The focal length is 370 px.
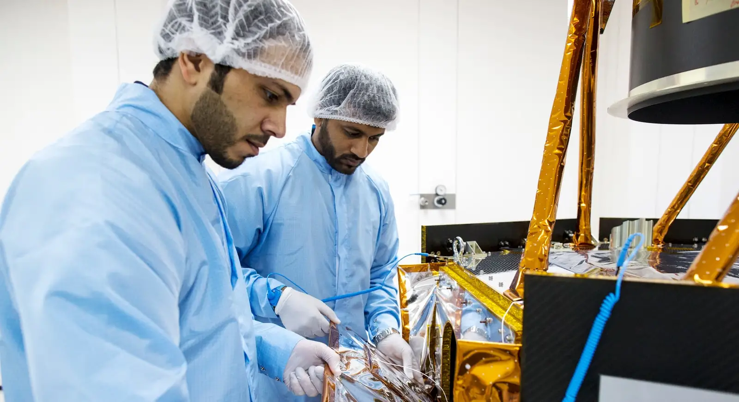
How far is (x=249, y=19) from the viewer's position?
0.65m

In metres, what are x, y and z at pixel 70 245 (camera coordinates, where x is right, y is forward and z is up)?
(-0.34, 0.42, -0.05)

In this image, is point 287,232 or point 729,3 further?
point 287,232

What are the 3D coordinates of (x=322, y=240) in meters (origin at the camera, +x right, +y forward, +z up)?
(-0.15, 1.19, -0.13)

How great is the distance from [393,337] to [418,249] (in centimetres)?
146

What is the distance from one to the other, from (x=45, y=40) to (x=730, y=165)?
3.74m

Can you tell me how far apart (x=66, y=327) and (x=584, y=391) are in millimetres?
518

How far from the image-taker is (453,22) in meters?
2.32

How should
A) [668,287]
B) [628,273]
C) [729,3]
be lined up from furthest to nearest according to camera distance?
[628,273]
[729,3]
[668,287]

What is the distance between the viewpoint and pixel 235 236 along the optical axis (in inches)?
44.0

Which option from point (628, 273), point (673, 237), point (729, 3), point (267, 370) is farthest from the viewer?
point (673, 237)

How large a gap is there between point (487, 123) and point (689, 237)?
1449 mm

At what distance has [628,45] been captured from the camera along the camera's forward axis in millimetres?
2262

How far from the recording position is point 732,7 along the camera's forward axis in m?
0.39

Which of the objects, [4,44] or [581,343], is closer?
[581,343]

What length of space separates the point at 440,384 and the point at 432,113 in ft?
6.41

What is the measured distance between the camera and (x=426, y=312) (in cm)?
85

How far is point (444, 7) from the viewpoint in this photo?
230 centimetres

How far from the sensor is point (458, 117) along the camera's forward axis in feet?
7.86

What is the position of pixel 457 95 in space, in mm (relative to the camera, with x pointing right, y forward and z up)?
(574, 2377, 686)

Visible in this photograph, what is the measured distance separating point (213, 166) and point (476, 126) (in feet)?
5.55

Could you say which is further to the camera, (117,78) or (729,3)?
(117,78)

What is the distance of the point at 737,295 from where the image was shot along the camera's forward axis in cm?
25
